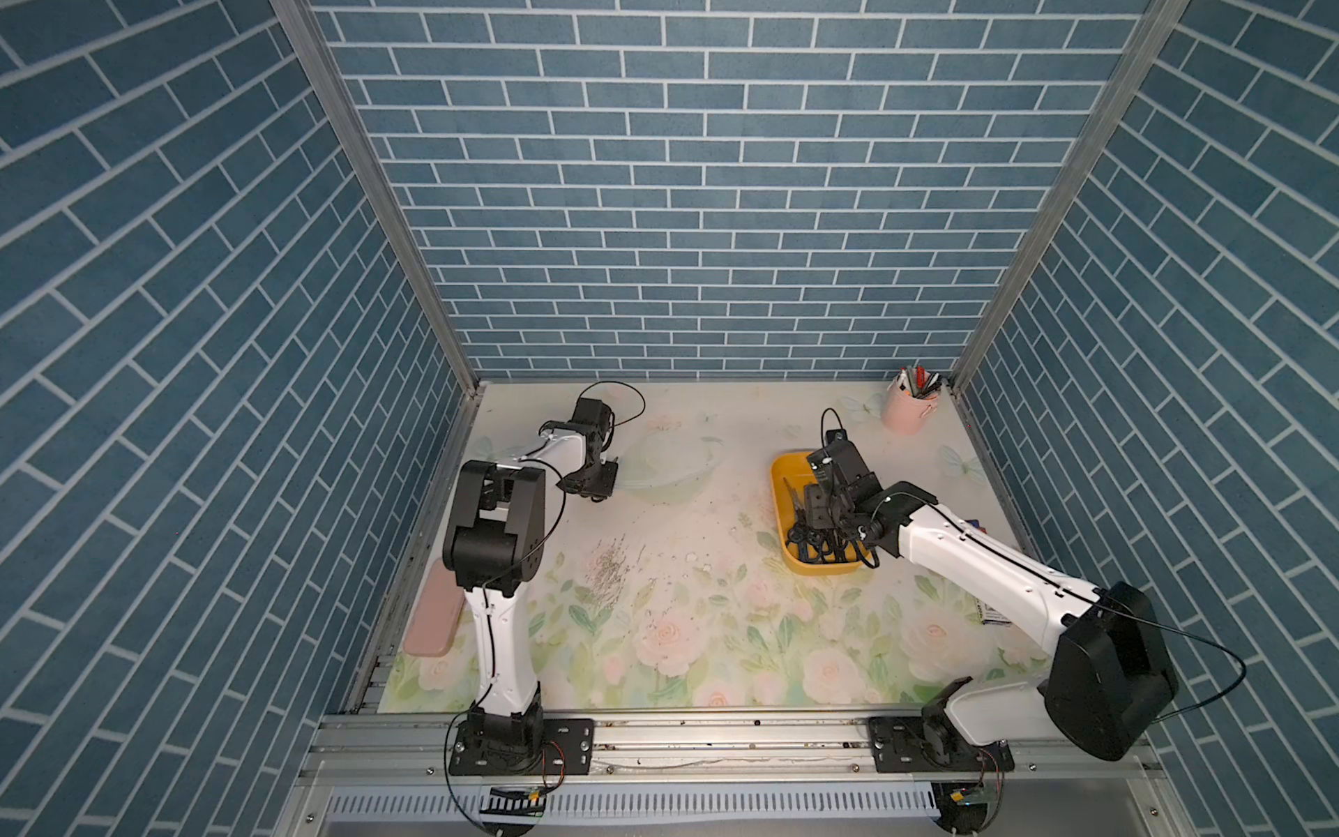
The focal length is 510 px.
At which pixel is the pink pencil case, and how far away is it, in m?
(425, 635), 0.868 m
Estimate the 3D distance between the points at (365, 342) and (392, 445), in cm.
19.6
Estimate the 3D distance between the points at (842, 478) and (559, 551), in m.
0.550
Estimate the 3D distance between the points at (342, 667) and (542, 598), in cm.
31.9
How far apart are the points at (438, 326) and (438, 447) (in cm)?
26.7
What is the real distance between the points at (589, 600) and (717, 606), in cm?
22.3
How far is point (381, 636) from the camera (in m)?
0.905
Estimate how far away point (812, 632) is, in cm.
86.5
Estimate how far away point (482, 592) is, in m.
0.557
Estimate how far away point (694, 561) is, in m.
0.944
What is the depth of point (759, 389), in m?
1.226
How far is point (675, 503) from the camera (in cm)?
101.8
